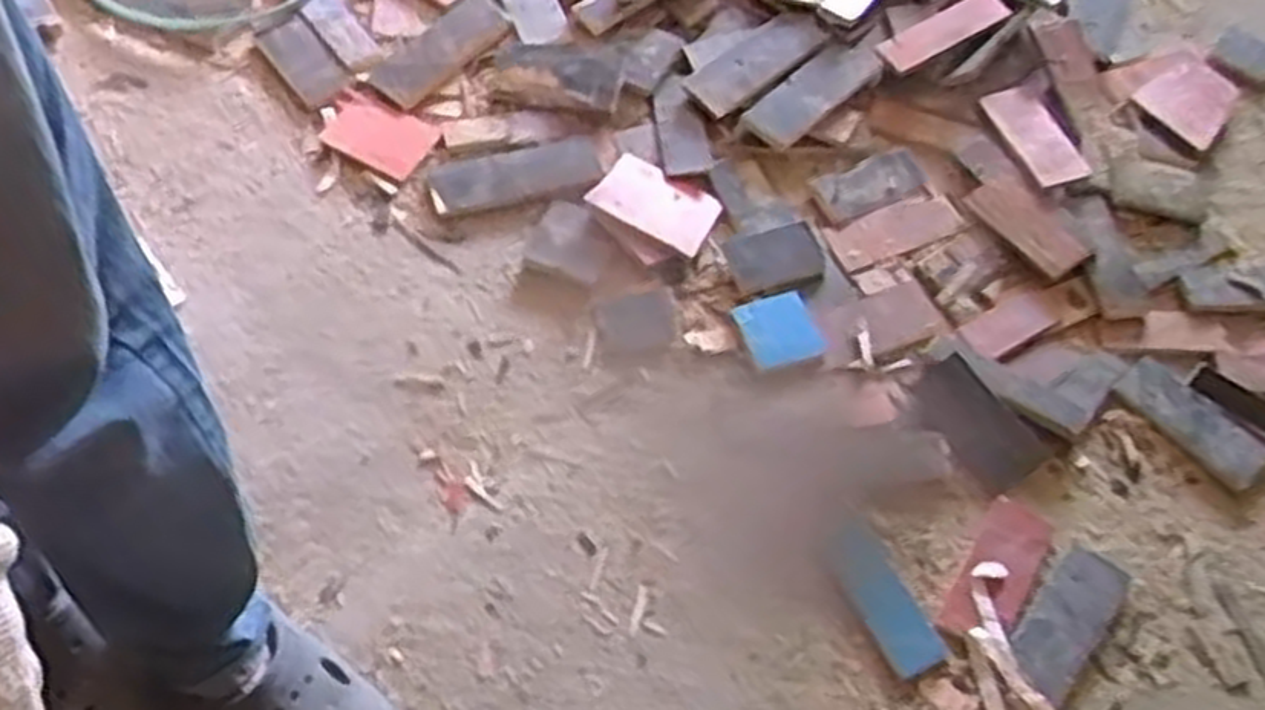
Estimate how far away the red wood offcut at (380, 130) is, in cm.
129.8
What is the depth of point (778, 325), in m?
1.177
